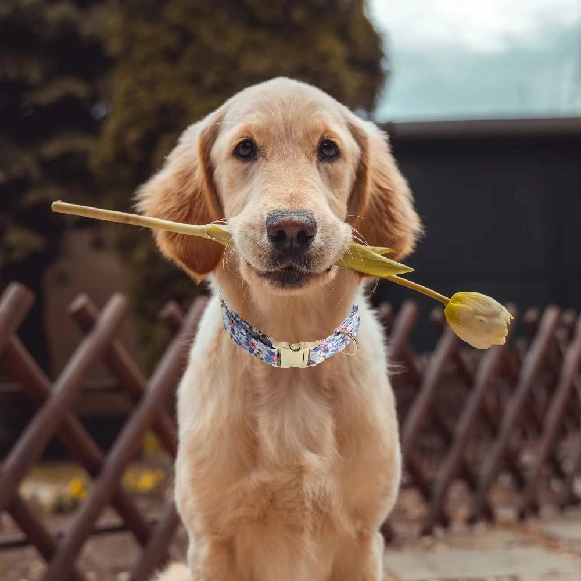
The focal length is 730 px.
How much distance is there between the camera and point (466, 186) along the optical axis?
8508 millimetres

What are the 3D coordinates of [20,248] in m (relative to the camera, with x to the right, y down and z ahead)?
(-2.80, -0.44, 7.54)

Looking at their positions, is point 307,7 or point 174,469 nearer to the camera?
point 174,469

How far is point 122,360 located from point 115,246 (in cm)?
292

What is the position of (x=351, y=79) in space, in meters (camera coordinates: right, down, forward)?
(0.51, -1.76, 6.11)

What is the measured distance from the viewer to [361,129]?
2248 millimetres

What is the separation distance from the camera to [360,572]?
213 cm

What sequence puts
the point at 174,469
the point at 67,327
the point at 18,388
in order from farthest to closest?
the point at 67,327
the point at 18,388
the point at 174,469

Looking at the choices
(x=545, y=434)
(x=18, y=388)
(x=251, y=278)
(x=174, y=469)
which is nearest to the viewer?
(x=251, y=278)

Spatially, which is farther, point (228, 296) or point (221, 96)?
point (221, 96)

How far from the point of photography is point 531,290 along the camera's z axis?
8633 millimetres

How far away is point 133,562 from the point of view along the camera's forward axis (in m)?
4.20

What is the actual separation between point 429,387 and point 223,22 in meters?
3.51

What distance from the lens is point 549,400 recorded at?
6117 mm

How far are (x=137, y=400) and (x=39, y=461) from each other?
5.14 metres

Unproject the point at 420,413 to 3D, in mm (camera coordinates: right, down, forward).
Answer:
(798, 756, 4465)

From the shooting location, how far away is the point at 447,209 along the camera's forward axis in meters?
8.47

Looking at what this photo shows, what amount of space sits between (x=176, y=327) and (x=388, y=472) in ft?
6.64

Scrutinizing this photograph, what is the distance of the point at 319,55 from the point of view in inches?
235

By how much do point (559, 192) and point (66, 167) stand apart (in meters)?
5.64

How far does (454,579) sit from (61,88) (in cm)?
647

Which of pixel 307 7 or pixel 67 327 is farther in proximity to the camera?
pixel 67 327

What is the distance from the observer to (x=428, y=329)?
27.8ft
